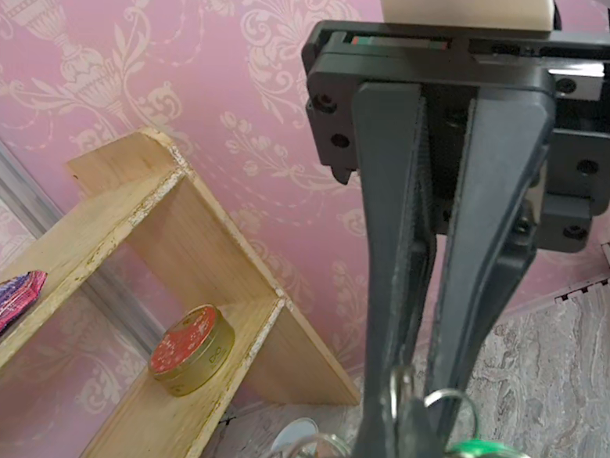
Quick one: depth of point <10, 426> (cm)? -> 78.8 cm.
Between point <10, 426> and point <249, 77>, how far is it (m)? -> 0.505 m.
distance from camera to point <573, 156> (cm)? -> 15.4 cm.
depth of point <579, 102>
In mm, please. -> 147 mm.
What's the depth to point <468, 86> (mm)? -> 136 mm.
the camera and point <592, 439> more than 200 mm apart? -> Yep.
